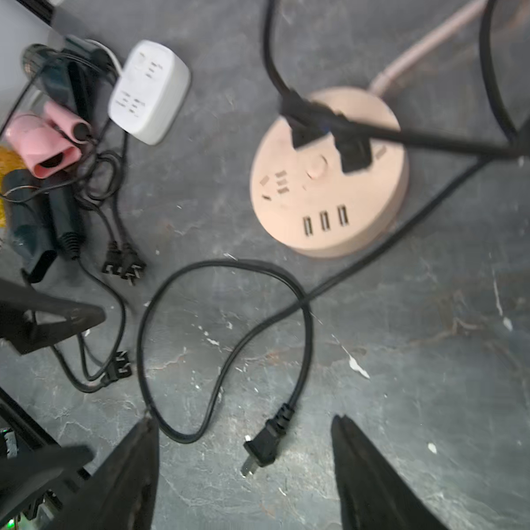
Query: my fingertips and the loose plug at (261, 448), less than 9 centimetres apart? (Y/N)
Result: N
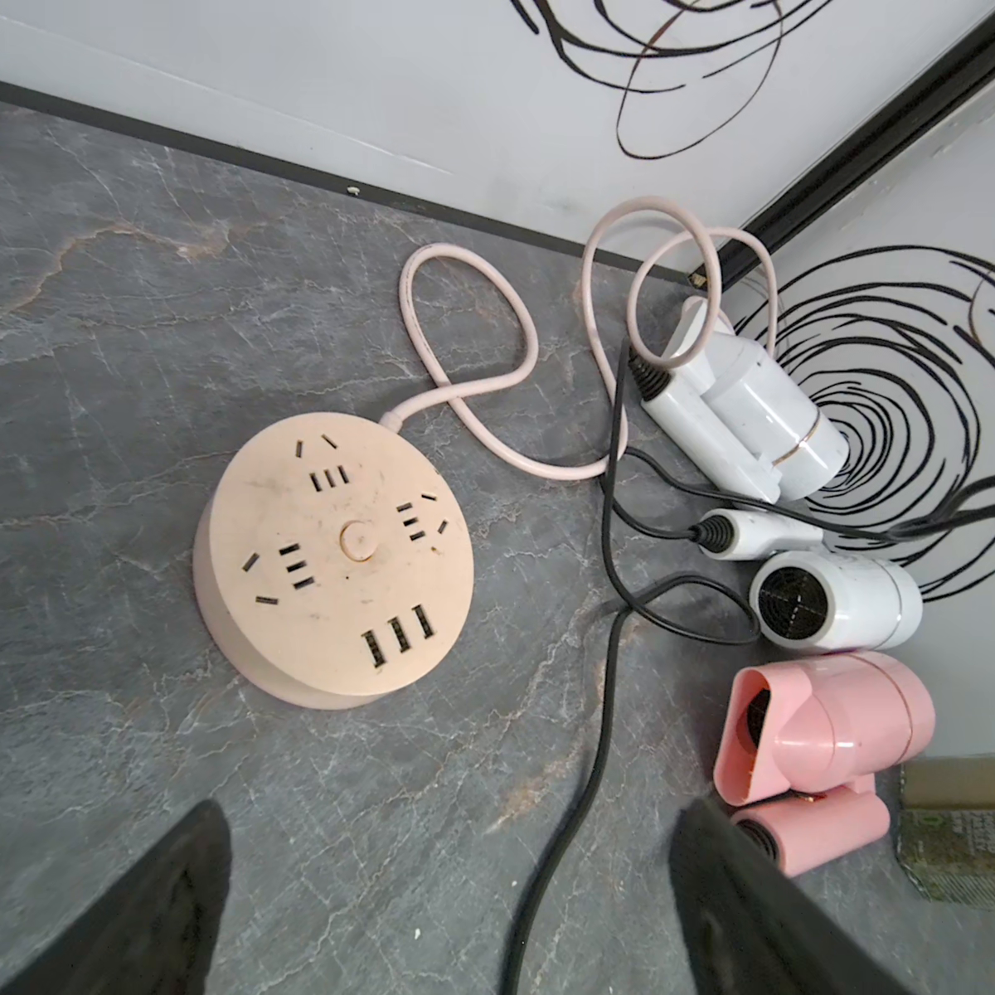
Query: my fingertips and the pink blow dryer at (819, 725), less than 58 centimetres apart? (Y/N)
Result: Y
